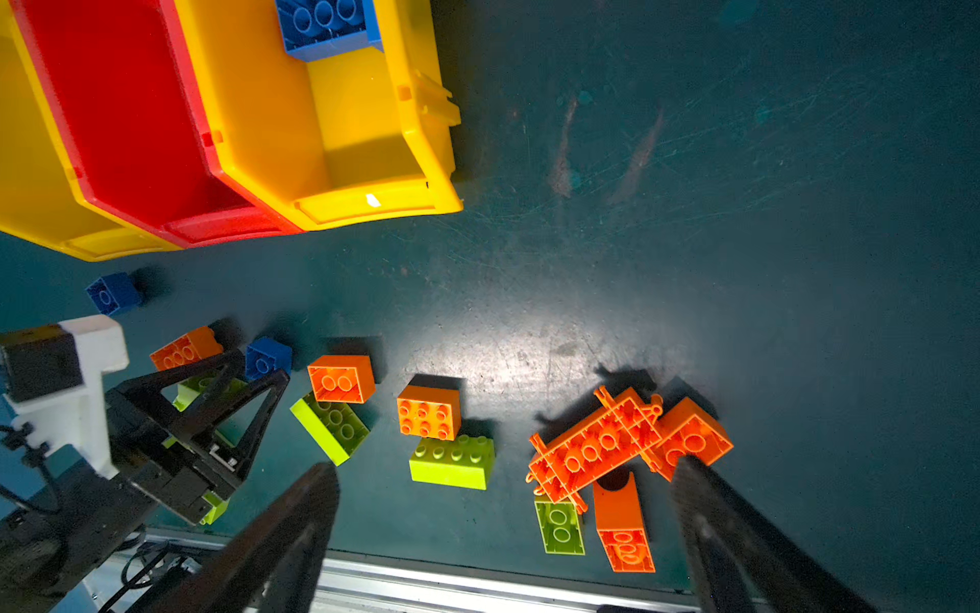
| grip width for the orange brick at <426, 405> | 5 cm |
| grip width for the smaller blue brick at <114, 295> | 4 cm |
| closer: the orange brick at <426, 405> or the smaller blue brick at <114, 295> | the orange brick |
